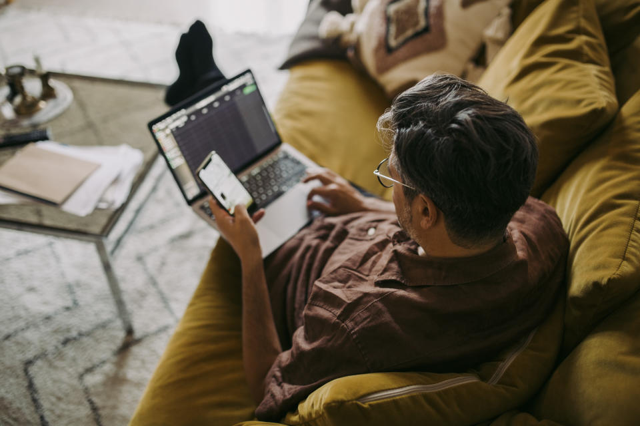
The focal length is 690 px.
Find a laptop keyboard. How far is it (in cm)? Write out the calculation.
Pixel: (269, 180)
Endpoints: (205, 213), (303, 164)
Span in pixels = √((303 − 205)² + (213 − 164)²) = 110 px
True span ≈ 23.1 cm
Distance from the camera = focal length × true span / span in pixels = 690 × 23.1 / 110 = 144.9 cm
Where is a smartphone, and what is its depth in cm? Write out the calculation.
Pixel: (224, 184)
Endpoints: (203, 161), (251, 213)
Span in pixels = √((251 − 203)² + (213 − 161)²) = 71 px
True span ≈ 13.6 cm
Distance from the camera = focal length × true span / span in pixels = 690 × 13.6 / 71 = 132.2 cm
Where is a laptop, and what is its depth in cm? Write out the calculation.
Pixel: (241, 151)
Endpoints: (184, 100), (305, 224)
Span in pixels = √((305 − 184)² + (224 − 100)²) = 173 px
True span ≈ 35.4 cm
Distance from the camera = focal length × true span / span in pixels = 690 × 35.4 / 173 = 141.2 cm
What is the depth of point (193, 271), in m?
1.76
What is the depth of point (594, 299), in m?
1.01
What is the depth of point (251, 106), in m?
1.44
